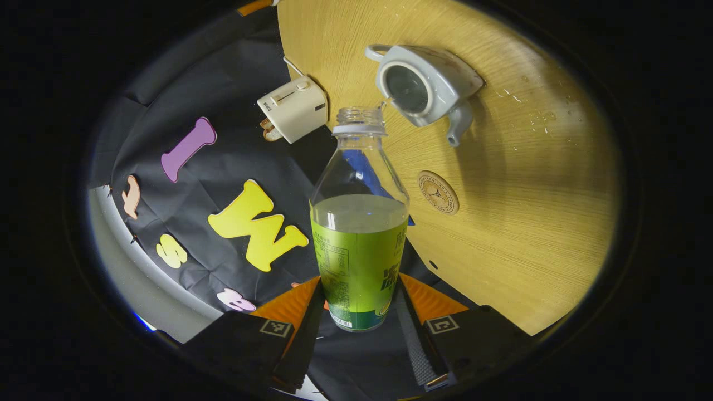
The coaster at pixel column 438, row 192 and the spot at pixel column 273, row 131: which one is nearer to the camera?
=> That would be the coaster at pixel column 438, row 192.
I'm checking: the spot at pixel column 348, row 101 further than 200mm from the camera? Reply YES or NO.
=> YES
Tell me the distance from the camera to the spot at pixel column 335, row 190. Measure in mm. A rough figure will do.
=> Estimated at 91mm.
Please compare the spot at pixel column 211, row 228 and the spot at pixel column 229, row 115 and say which is nearer to the camera.
=> The spot at pixel column 229, row 115 is closer to the camera.
Please tell me the depth of the spot at pixel column 313, row 77 as seen from the camera. Measure in mm. A rough figure will do.
=> Approximately 349mm.
What is the true 3D distance from the spot at pixel column 211, row 228 to the coaster at pixel column 438, row 192 (mm)? A rough figure will do.
=> Best guess: 815mm.
